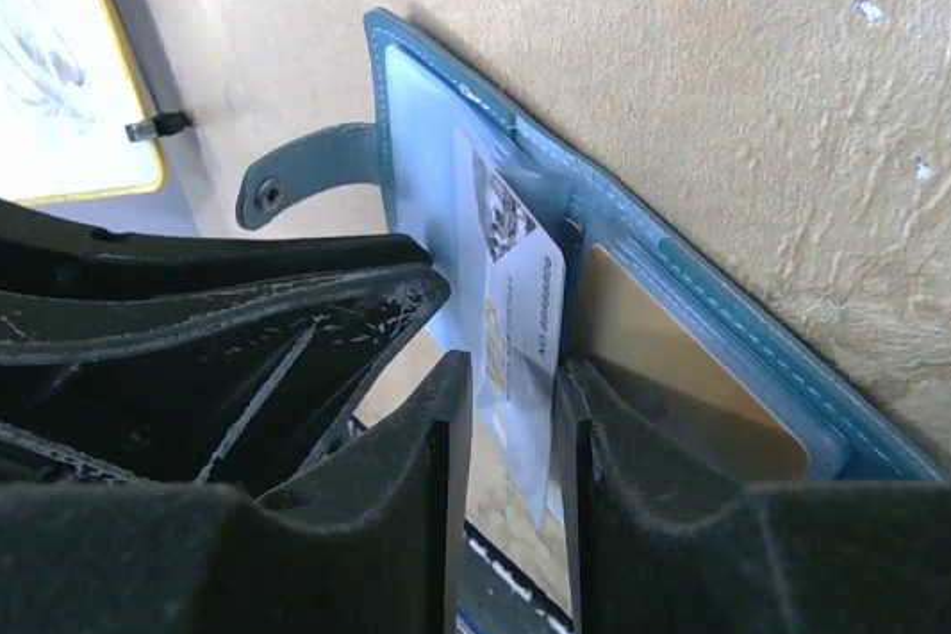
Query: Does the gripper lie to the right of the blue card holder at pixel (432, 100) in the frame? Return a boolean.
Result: True
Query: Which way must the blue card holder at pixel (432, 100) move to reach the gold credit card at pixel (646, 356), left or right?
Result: Right
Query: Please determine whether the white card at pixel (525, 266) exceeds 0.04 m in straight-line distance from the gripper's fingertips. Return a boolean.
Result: False
